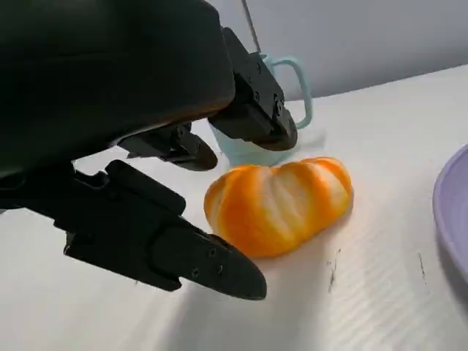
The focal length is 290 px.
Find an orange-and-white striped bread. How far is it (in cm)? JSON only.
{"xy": [278, 203], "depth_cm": 17.6}
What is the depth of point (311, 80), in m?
0.441
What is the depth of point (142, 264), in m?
0.091
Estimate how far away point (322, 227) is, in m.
0.186
